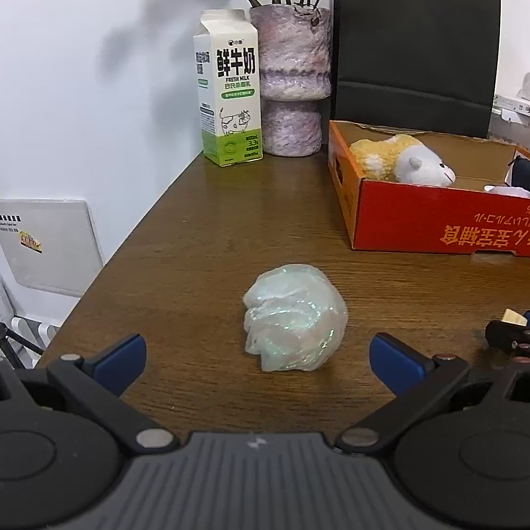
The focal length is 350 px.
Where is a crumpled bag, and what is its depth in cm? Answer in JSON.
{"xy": [294, 316], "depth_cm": 17.5}
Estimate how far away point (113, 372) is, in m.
0.107
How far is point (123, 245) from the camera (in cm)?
33.7
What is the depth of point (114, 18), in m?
0.544
